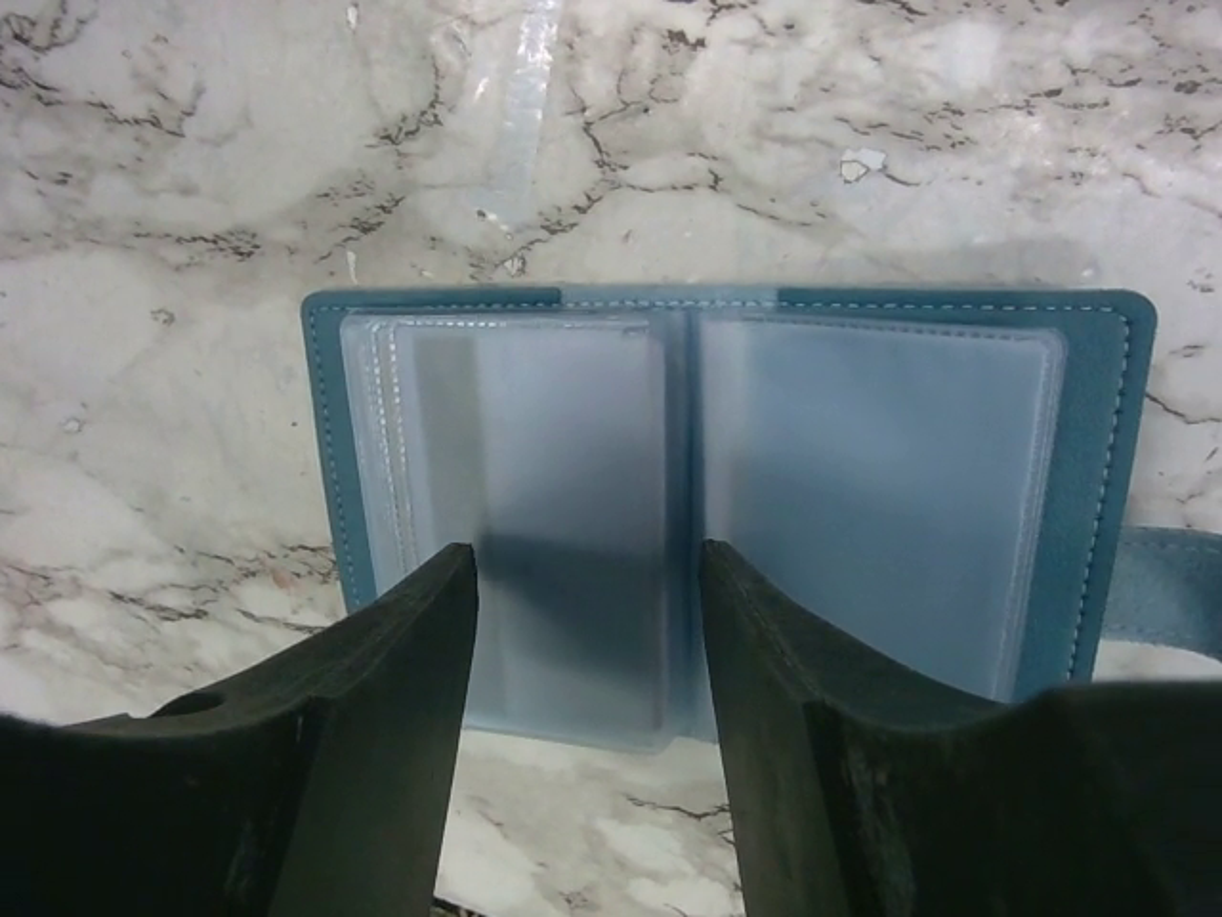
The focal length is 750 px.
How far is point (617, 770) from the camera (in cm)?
18.7
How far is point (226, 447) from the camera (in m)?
0.180
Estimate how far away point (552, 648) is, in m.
0.160
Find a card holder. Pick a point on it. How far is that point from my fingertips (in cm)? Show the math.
Where the fingertips would meet: at (585, 562), depth ~ 14.9 cm
Card holder: at (898, 449), depth ~ 12.9 cm
Forward = object depth - fingertip depth = 12.9 - 14.9 = -2.0 cm
Right of the fingertips ~ 5.5 cm
Down from the fingertips ~ -2.2 cm
Total distance = sqrt(forward**2 + right**2 + down**2) = sqrt((-2.0)**2 + 5.5**2 + (-2.2)**2) = 6.3 cm
